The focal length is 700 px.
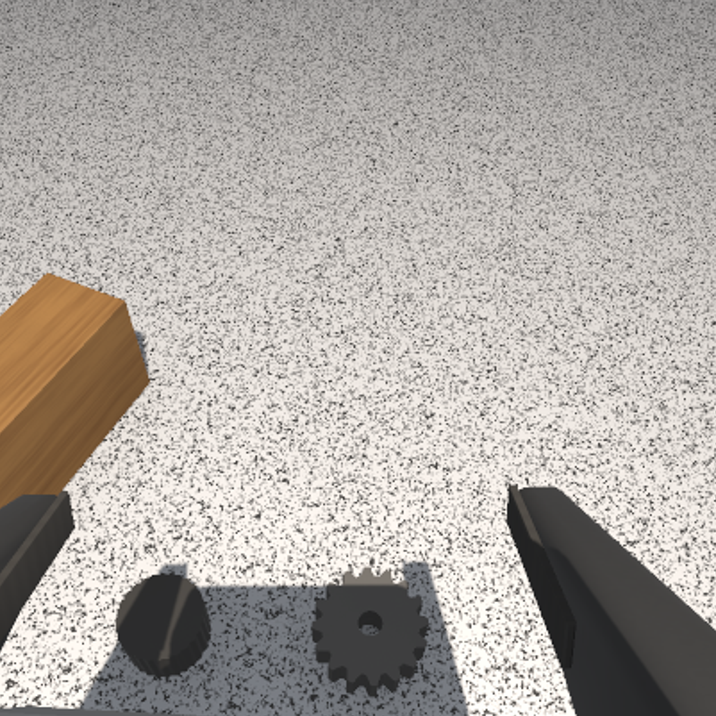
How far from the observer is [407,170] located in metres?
0.473

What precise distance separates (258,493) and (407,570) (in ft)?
0.241

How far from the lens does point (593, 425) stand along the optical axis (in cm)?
34.0

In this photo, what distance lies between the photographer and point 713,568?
29.5 centimetres

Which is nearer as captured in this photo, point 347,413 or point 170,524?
point 170,524

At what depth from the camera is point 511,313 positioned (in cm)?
38.8

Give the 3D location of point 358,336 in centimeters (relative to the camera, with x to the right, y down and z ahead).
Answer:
(0.0, -1.1, 37.3)

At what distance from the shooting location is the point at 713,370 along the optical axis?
1.199ft

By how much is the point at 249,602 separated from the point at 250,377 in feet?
0.377

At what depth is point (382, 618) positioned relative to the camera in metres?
0.262

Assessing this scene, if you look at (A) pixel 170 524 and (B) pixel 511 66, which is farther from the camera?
(B) pixel 511 66

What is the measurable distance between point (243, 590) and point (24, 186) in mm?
315

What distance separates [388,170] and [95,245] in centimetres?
19.6

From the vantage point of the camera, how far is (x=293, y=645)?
26.8 centimetres

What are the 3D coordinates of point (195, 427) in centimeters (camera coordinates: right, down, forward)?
(-7.7, 3.3, 33.1)

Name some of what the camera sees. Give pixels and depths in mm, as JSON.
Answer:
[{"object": "cap", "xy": [163, 625], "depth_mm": 252}, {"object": "gear", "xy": [361, 650], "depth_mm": 254}, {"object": "block", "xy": [0, 418], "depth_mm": 260}]

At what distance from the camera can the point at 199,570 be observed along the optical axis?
286 mm
